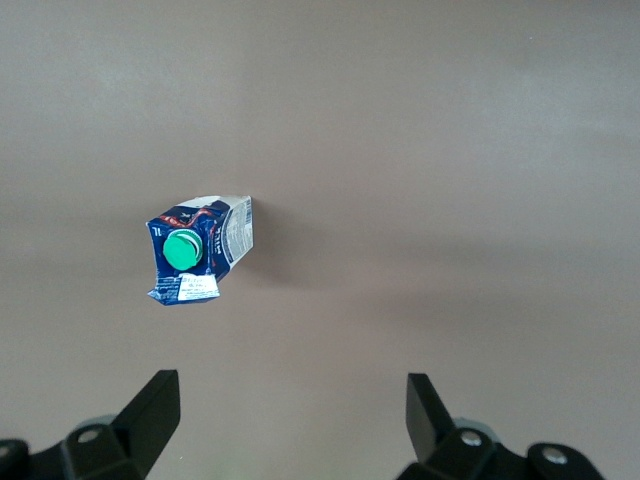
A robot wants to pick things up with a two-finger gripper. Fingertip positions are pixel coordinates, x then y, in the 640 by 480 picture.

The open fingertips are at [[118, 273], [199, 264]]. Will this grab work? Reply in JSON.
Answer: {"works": false, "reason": "finger_hits_object"}

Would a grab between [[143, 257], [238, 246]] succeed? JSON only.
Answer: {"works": true}

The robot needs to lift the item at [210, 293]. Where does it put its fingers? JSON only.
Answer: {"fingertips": [[150, 259], [236, 267]]}

